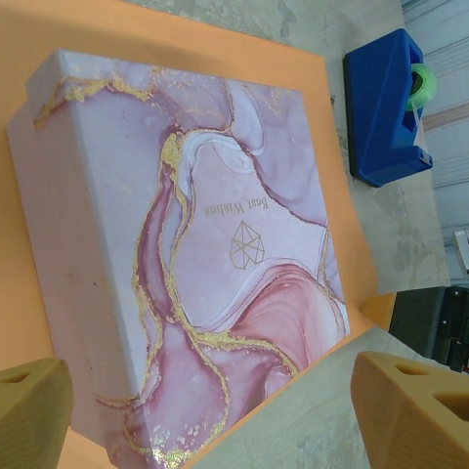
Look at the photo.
The box at (x=175, y=212) is where the green roll at (x=425, y=82) needs to go. Does it have to move closer to the camera or farther from the camera?
=> closer
What sideways direction in this view does the green roll at (x=425, y=82) need to be moved for it to be in line with the gripper?
=> left
is the box at (x=175, y=212) to the right of the robot's gripper? (Y/N)
=> N.
For moving the green roll at (x=425, y=82) to the box at (x=175, y=212), state the direction in the image: up or down.
=> down
